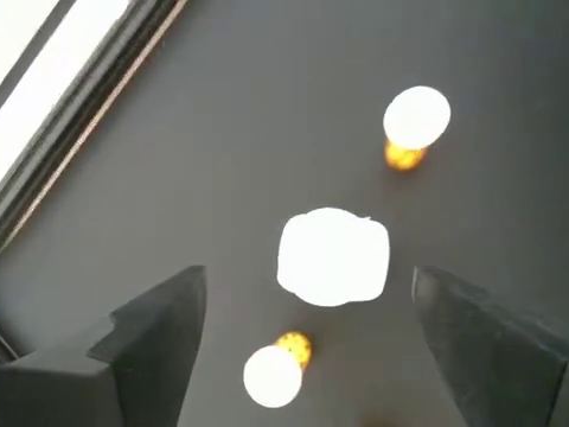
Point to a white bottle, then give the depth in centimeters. x=332, y=256, 15.8 cm
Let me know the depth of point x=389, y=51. 24.9 cm
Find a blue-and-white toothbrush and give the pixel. I don't see the blue-and-white toothbrush anywhere in the frame.
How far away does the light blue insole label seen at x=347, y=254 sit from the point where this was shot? I don't see the light blue insole label anywhere in the frame.
